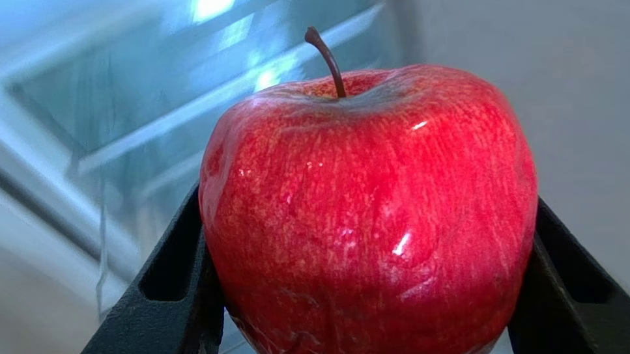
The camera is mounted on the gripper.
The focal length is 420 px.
**Question:** What distance separates point (359, 31) from point (144, 62) in cm?
**Answer:** 27.2 centimetres.

**Question:** i need the depth for point (188, 169)
(Unit: cm)
**Answer:** 62.7 centimetres.

**Question:** distance from camera to point (110, 180) in cm?
**Answer:** 58.8 centimetres.

**Question:** Judging from the image, how far is point (292, 68) from point (127, 175) in cm?
**Answer:** 27.6 centimetres.

**Question:** Given 25 centimetres, is point (127, 175) nearer the camera than that?
**Answer:** No.

**Question:** Depth estimate for point (359, 31), please. (Unit: cm)
**Answer:** 55.9 centimetres.

